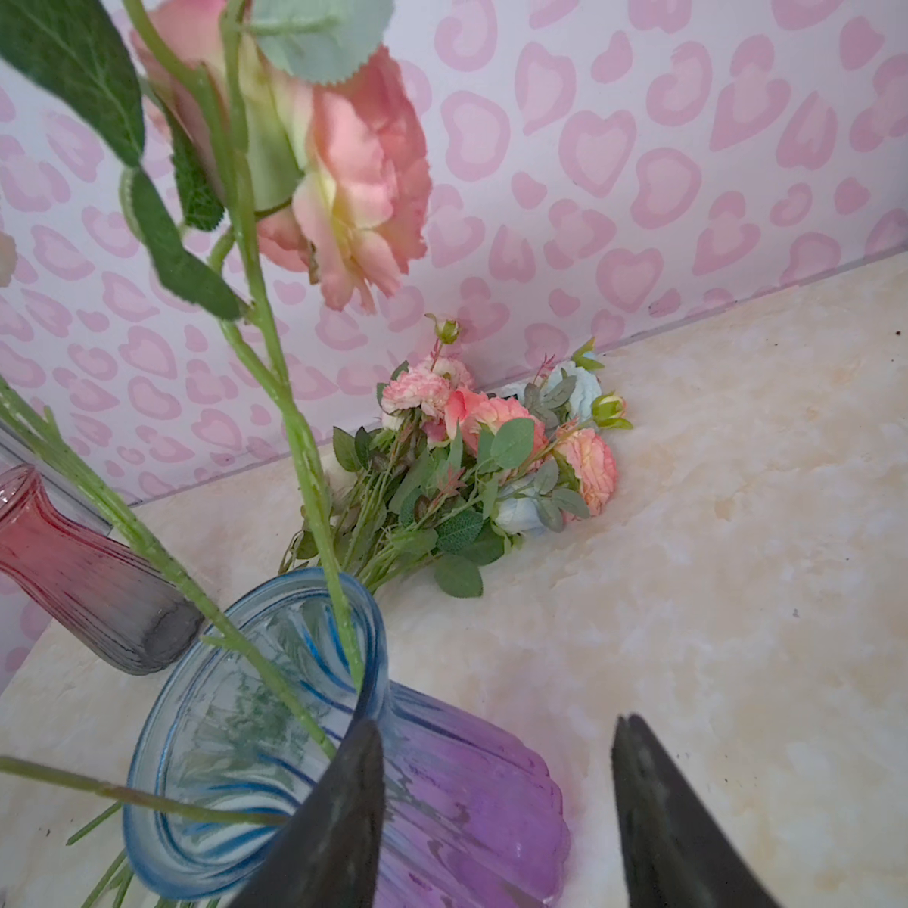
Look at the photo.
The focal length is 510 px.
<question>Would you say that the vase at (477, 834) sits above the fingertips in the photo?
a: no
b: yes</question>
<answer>a</answer>
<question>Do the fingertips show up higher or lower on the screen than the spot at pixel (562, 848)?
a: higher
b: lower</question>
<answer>a</answer>
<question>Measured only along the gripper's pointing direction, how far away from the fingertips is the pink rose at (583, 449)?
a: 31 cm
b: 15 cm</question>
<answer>a</answer>
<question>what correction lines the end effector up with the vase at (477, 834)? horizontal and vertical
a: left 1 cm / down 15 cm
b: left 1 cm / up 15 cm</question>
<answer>a</answer>
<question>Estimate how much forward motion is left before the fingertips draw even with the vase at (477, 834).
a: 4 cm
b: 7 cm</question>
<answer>b</answer>
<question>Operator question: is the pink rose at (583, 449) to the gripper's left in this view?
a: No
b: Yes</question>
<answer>a</answer>
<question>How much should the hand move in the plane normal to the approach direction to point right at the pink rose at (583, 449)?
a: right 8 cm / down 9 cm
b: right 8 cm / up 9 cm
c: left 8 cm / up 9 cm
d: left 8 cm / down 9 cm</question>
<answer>a</answer>
